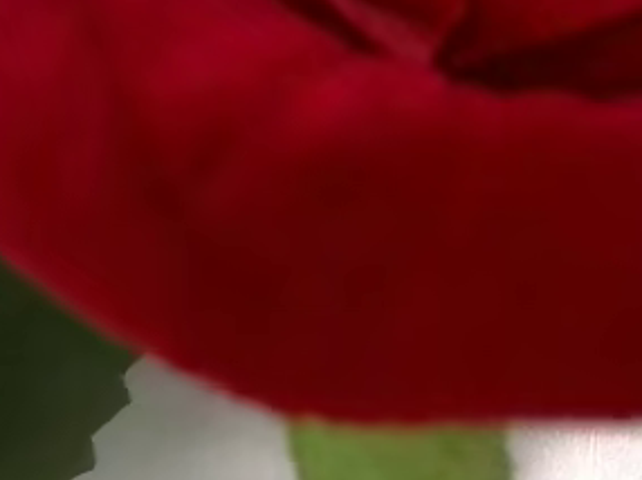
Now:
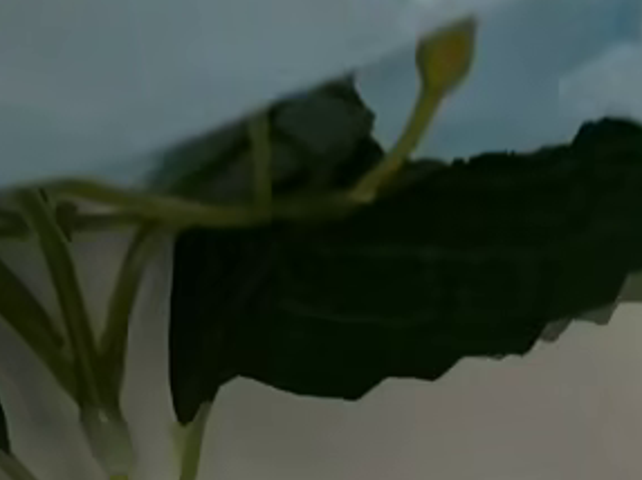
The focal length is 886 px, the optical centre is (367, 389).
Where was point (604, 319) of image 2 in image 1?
out of view
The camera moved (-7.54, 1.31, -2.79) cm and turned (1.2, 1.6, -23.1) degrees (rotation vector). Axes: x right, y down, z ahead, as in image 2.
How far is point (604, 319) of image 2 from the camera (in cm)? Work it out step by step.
Match in image 1: out of view, so can't triangulate
Estimated depth ≈ 12.1 cm
